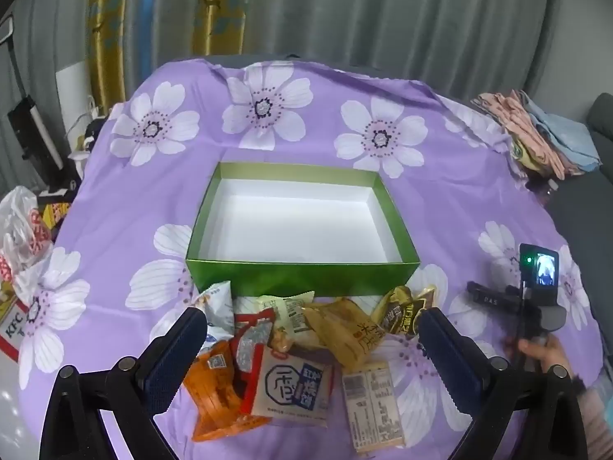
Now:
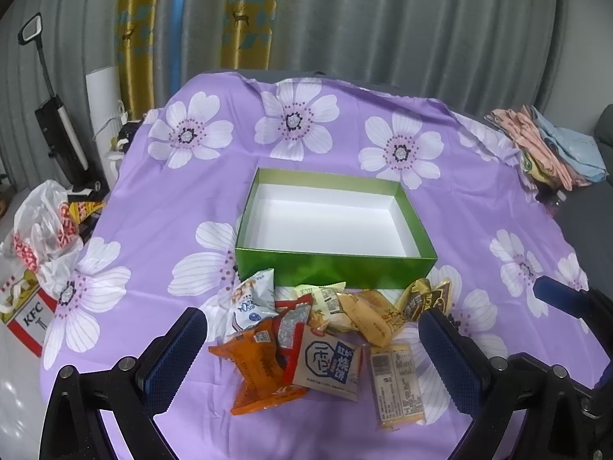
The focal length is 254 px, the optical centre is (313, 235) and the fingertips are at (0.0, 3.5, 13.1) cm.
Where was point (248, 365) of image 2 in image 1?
[201, 395]
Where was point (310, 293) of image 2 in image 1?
[273, 306]
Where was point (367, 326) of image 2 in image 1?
[337, 346]
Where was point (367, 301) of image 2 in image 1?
[337, 316]
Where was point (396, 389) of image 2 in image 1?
[371, 414]
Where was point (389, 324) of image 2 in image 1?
[362, 343]
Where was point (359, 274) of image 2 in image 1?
[330, 281]
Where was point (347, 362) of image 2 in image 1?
[315, 386]
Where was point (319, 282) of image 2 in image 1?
[284, 292]
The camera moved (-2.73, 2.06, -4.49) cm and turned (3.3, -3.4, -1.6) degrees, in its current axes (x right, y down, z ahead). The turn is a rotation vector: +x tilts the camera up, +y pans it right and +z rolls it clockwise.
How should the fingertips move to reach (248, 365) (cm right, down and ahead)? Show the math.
In image 1: (201, 395)
Lens distortion: too large to triangulate
Estimated depth ≈ 21.1 cm
Right of the camera ≈ -6.1 cm
Down from the camera ≈ 12.3 cm
From the fingertips = (right, down, depth) − fingertips = (-6.1, 12.3, 21.1) − (0.0, 3.5, 13.1) = (-6.1, 8.8, 8.0) cm
If I closed now, would that point be between the fingertips? no
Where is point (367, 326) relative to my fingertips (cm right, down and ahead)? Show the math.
In image 1: (337, 346)
Lens distortion: small
Without the rotation = (337, 346) rotated by (-3.3, 3.4, 1.6) degrees = (350, 366)
Shift in y = 366 − 326 = 40 px
Pixels from centre = 366 − 235 = 131 px
Depth = (focal length × move down − pixels from centre × move ahead) / shift = (254 × 2.06 − 131 × (-4.49)) / 40 = (523.24 − (-588.19)) / 40 = 1111.43 / 40 = 27.8 cm
Right of the camera ≈ 6.3 cm
Down from the camera ≈ 10.7 cm
From the fingertips = (right, down, depth) − fingertips = (6.3, 10.7, 27.8) − (0.0, 3.5, 13.1) = (6.3, 7.2, 14.7) cm
If I closed now, would that point be between the fingertips? no
